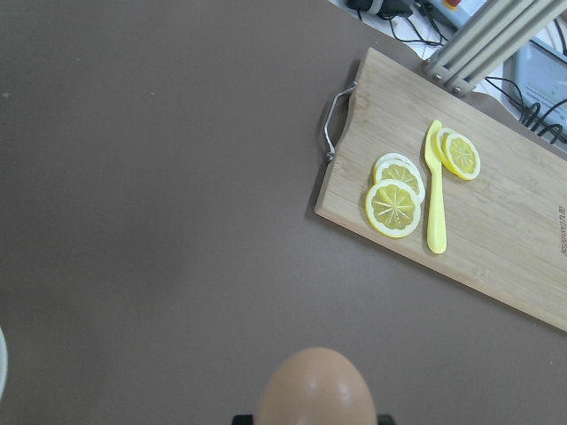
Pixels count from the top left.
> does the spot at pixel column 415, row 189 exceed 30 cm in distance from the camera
Yes
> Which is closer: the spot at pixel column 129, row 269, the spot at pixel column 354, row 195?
The spot at pixel column 129, row 269
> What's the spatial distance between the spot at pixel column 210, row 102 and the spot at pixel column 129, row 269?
Roughly 18.3 cm
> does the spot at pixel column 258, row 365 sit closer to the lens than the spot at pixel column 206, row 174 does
Yes
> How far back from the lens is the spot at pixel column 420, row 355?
Roughly 38.1 cm
